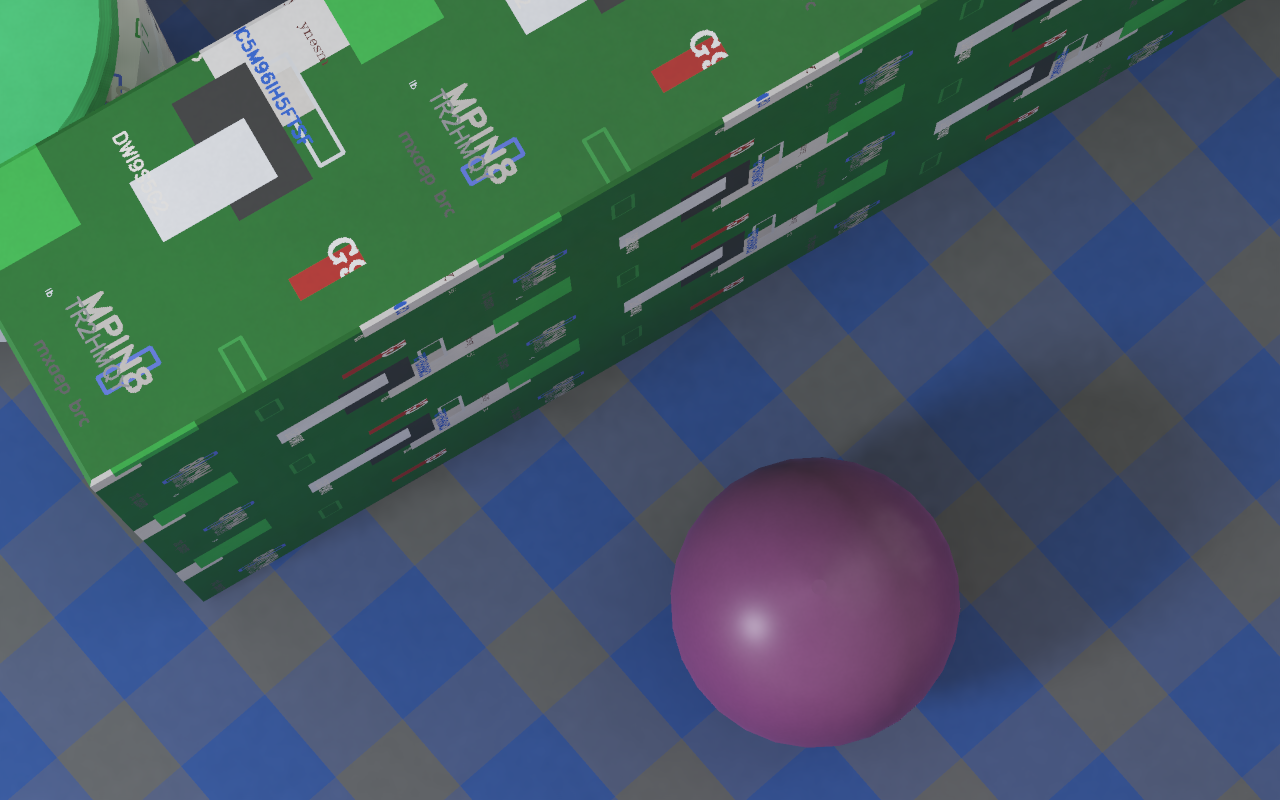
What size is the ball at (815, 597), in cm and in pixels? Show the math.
True span ≈ 5.6 cm
Endpoints: (791, 744), (838, 460)
Span in pixels = √((838 - 791)² + (744 - 460)²) = 288 px
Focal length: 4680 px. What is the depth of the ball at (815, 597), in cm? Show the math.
Depth = focal length · true span / span in pixels = 4680 · 5.6 / 288 = 91.0 cm
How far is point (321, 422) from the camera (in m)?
0.828
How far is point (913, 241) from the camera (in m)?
0.957
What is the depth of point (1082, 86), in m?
0.951
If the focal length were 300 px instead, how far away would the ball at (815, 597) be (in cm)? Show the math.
Depth = focal length · true span / span in pixels = 300 · 5.6 / 288 = 5.8 cm
